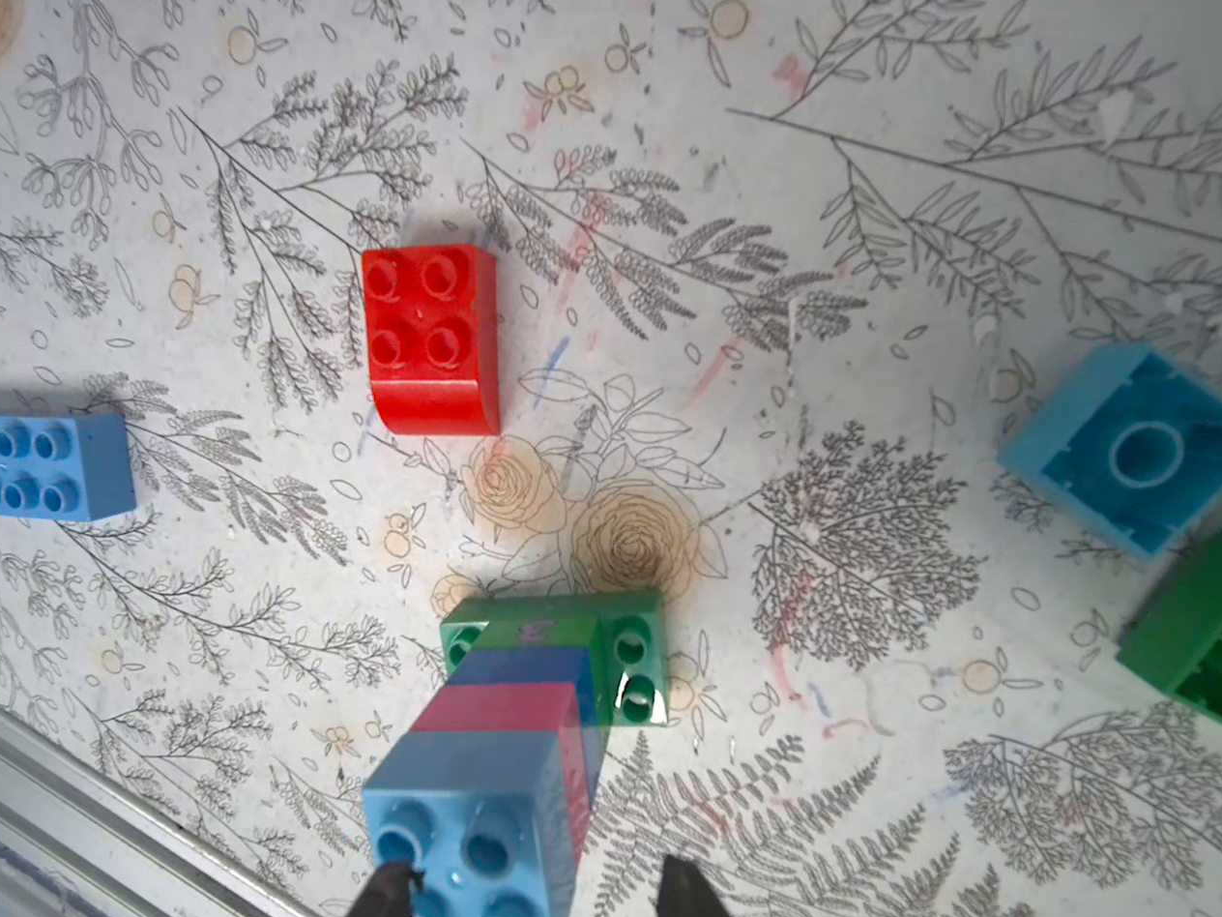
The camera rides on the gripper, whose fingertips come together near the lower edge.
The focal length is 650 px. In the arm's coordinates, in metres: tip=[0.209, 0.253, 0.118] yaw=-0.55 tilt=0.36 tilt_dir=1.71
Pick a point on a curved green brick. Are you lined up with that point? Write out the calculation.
Curved green brick: pixel (617, 625)
Going straight down, the gripper lands at: (560, 824)
Error right in the image ≈ 0.001 m
Error up in the image ≈ 0.009 m
Image right, in the arm's axes = (cos(yaw), sin(yaw)) = (cos(-0.55), sin(-0.55)) = (0.853, -0.523)
Image up, in the arm's axes = (-sin(yaw), cos(yaw)) = (0.523, 0.853)
Move = error right × image right + error up × image up = 0.001 × (0.853, -0.523) + 0.009 × (0.523, 0.853) = (0.006, 0.007) m
New position = tip + move = (0.209, 0.253) + (0.006, 0.007) = (0.215, 0.260) m
Length of the move = √(0.006² + 0.007²) = 0.009 m
Lined up (within 0.02 m)? 0.009 < 0.02, so yes
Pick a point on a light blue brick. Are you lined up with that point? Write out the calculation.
Light blue brick: pixel (17, 467)
Going straight down, the gripper lands at: (560, 824)
Error right in the image ≈ -0.199 m
Error up in the image ≈ 0.045 m
Image right, in the arm's axes = (cos(yaw), sin(yaw)) = (cos(-0.55), sin(-0.55)) = (0.853, -0.523)
Image up, in the arm's axes = (-sin(yaw), cos(yaw)) = (0.523, 0.853)
Move = error right × image right + error up × image up = -0.199 × (0.853, -0.523) + 0.045 × (0.523, 0.853) = (-0.146, 0.142) m
New position = tip + move = (0.209, 0.253) + (-0.146, 0.142) = (0.063, 0.395) m
Length of the move = √((-0.146)² + 0.142²) = 0.204 m
Lined up (within 0.02 m)? 0.204 ≥ 0.02, so no
